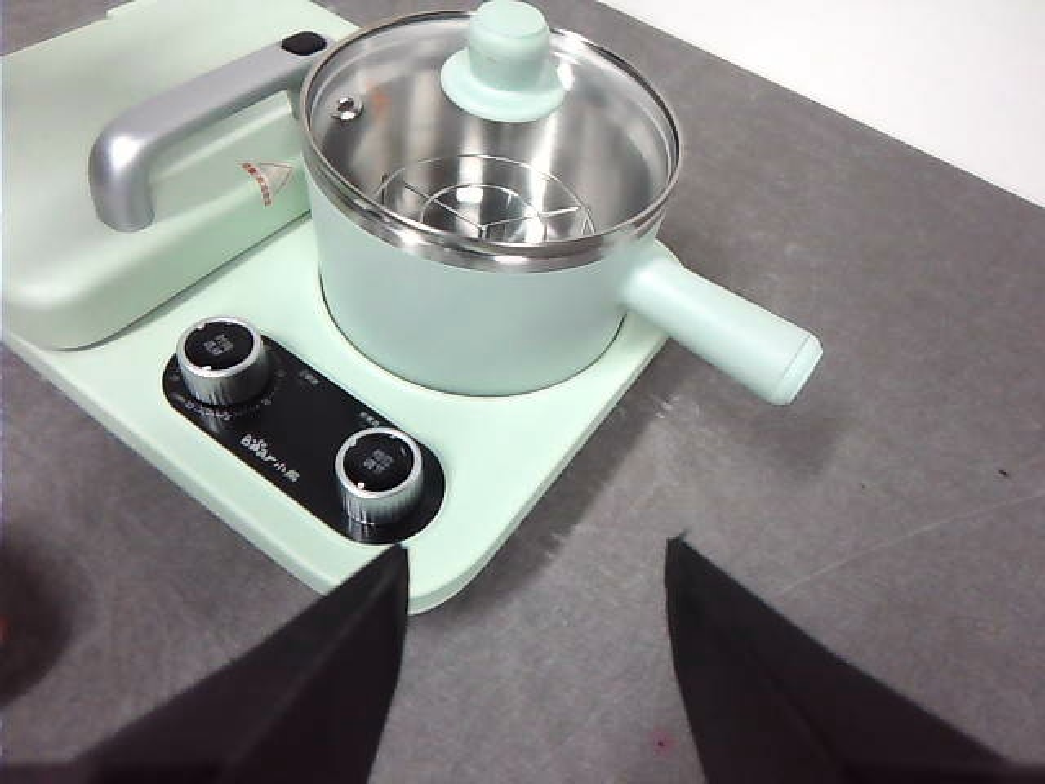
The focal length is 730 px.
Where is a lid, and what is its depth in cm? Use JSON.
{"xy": [466, 188], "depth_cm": 36.1}
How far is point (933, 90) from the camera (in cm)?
58.4
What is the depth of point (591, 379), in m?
0.35
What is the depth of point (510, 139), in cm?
33.7
